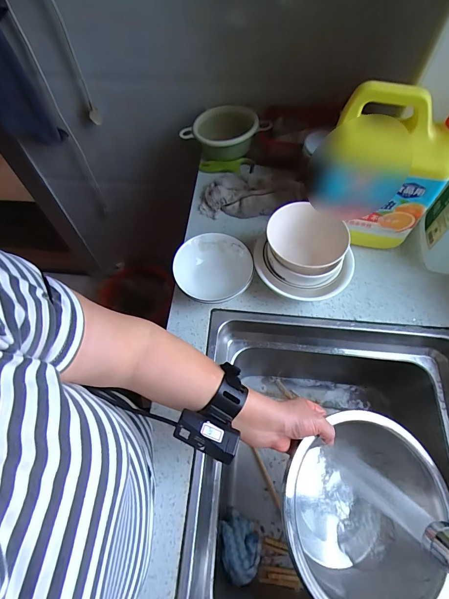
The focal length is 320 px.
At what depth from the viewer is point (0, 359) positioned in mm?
192

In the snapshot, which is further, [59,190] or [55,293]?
[59,190]

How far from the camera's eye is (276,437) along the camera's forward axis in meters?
0.397

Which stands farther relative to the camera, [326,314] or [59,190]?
[59,190]

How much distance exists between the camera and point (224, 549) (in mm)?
573

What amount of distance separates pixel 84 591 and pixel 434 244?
0.659m

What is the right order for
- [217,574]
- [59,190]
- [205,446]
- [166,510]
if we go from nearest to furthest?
[205,446] → [166,510] → [217,574] → [59,190]

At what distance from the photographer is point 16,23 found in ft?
2.041

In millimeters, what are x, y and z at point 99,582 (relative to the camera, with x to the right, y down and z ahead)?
(-81, 184, 210)

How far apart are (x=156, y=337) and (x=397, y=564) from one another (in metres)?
0.442

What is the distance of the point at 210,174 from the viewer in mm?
736

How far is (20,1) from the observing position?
23.29 inches

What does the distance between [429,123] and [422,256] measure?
0.862ft

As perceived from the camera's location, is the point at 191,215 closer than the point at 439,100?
No

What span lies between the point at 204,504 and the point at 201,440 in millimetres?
201

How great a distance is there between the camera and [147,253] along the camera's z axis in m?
1.269

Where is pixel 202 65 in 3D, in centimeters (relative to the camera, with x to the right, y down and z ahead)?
(-4.8, -51.8, 71.3)

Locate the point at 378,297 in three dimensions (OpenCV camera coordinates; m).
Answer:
(0.277, -0.004, 0.581)

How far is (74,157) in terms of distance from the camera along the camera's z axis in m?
0.897

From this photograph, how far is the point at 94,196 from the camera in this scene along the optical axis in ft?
3.418

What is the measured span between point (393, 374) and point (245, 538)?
435 mm

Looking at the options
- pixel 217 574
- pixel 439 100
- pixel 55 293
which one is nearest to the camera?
pixel 55 293

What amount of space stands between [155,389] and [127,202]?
83.7 cm
